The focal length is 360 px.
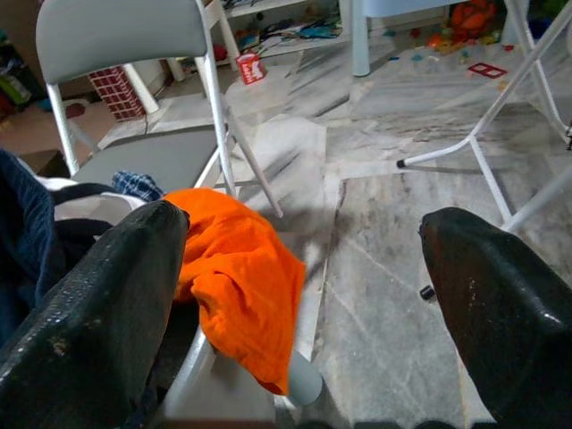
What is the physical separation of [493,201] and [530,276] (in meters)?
1.067

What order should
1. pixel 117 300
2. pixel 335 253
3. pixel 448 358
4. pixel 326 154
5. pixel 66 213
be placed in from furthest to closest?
pixel 326 154 → pixel 335 253 → pixel 448 358 → pixel 66 213 → pixel 117 300

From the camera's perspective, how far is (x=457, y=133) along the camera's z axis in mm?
1239

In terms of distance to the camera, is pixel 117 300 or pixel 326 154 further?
pixel 326 154

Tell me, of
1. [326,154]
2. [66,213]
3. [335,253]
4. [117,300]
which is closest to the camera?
[117,300]

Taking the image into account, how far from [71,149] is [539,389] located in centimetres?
99.6

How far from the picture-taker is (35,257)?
20.9 centimetres

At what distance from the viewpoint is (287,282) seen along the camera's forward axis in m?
0.305

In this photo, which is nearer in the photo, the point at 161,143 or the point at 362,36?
the point at 161,143

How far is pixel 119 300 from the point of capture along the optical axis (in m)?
0.062

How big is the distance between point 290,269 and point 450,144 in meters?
1.080

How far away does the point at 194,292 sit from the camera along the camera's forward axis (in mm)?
233

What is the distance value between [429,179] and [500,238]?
1.120m

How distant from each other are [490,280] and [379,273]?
2.900 feet

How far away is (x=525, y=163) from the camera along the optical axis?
105.2cm

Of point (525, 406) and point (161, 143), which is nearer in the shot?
point (525, 406)

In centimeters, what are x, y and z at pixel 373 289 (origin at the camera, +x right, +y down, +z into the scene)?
(21.5, 18.9, 89.4)

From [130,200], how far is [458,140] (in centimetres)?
118.4

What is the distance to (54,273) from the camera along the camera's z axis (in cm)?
20.8

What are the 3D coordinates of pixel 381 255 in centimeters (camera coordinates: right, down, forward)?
(25.3, 11.3, 96.0)

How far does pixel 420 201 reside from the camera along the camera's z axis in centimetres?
106.0

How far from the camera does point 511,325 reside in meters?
0.064

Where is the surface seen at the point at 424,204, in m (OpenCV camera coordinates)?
(0.403, -0.024, 1.048)
